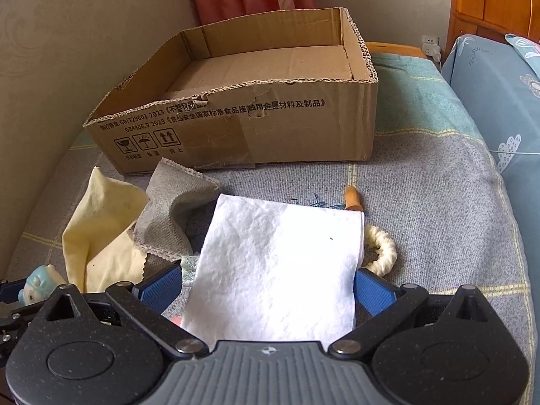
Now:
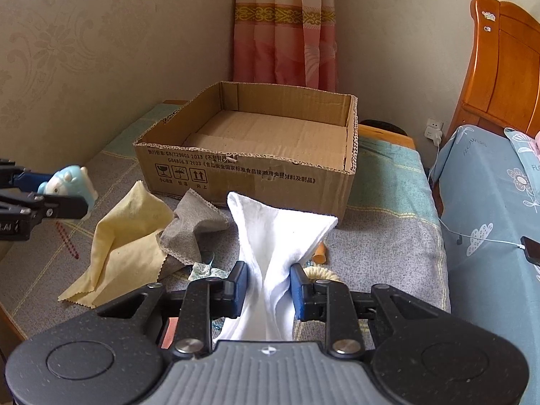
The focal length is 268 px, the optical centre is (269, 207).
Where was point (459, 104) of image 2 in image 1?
[452, 15]
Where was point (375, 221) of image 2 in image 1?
[412, 145]
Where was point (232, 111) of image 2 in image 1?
[204, 59]
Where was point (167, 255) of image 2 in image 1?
[147, 254]
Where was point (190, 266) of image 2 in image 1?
[179, 262]
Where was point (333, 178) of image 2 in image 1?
[348, 94]
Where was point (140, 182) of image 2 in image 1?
[96, 169]
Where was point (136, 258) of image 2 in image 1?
[112, 267]
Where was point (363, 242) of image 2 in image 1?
[406, 176]
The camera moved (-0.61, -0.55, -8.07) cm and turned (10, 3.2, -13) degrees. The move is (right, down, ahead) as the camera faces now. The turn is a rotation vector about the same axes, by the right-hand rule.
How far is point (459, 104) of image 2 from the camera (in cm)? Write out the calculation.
Match in image 1: (452, 15)
Lens distortion: too large to triangulate
Depth ≈ 86.6 cm
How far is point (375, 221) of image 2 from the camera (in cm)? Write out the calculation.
Match in image 1: (412, 145)
Lens distortion: too large to triangulate
Depth ≈ 30.4 cm
